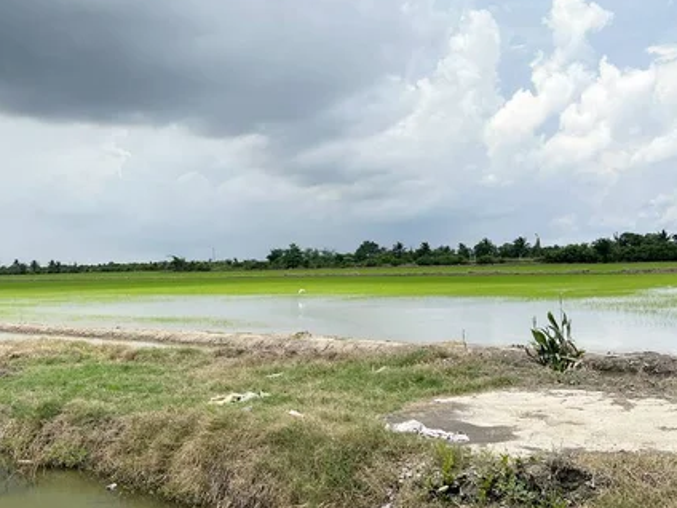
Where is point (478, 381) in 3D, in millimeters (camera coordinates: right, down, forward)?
(2437, 2230, 12090)

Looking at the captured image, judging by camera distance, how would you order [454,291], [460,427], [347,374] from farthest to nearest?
[454,291], [347,374], [460,427]

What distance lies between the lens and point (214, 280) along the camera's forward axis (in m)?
69.9

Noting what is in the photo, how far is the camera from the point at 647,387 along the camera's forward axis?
39.4ft

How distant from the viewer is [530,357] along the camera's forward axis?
14.7 metres

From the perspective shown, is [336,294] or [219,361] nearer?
[219,361]

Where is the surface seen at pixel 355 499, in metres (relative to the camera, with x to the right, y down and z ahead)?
(0.16, 2.48, 6.91)

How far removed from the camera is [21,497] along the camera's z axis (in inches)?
325

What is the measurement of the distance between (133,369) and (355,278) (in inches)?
2036

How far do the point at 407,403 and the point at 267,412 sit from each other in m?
2.62

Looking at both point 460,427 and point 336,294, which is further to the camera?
point 336,294

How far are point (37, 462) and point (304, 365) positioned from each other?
6417 millimetres

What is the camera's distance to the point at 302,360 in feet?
51.1

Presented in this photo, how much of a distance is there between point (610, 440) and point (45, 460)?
7405 millimetres

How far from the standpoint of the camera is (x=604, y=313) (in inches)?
1090

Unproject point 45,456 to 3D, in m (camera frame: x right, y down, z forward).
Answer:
(-4.10, 2.83, 9.29)

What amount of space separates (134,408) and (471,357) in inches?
280

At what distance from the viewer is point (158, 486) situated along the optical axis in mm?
8333

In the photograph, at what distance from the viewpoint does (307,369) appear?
14.0 m

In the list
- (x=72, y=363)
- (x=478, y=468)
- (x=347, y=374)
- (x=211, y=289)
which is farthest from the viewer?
(x=211, y=289)

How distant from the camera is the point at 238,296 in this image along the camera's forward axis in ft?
147

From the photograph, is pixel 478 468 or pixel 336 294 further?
pixel 336 294

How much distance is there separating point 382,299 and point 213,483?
3195cm
